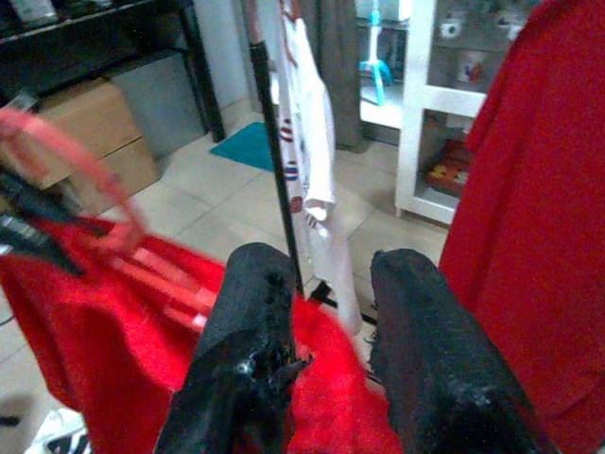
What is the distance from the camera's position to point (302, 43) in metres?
0.483

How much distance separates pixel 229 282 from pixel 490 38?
984mm

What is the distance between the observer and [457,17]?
85.8cm

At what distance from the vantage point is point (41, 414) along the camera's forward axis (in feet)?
3.006

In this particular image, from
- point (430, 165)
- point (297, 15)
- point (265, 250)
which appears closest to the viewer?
point (265, 250)

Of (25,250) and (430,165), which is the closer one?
(25,250)

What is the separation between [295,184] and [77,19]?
98.5 centimetres

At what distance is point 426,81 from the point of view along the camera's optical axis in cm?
93.3

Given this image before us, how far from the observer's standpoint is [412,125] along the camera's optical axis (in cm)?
101.4

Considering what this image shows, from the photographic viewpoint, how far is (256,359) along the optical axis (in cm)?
6.1

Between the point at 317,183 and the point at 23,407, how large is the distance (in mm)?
975

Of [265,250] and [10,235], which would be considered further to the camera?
[10,235]

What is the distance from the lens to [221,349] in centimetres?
6.4

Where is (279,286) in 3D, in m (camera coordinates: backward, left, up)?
(-0.081, 0.005, -0.013)

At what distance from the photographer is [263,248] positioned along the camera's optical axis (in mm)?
95

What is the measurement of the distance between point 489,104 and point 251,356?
0.603 meters

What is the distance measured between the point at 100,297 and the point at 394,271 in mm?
235

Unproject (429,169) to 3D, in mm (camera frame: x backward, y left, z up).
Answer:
(-1160, -390, 162)

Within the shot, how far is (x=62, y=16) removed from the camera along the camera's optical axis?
1193 millimetres

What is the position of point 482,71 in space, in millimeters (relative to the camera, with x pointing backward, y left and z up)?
(-892, -426, 358)

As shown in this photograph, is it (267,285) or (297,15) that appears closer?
(267,285)

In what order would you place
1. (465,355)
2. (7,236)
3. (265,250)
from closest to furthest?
(465,355) < (265,250) < (7,236)

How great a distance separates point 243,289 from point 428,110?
102.1 cm
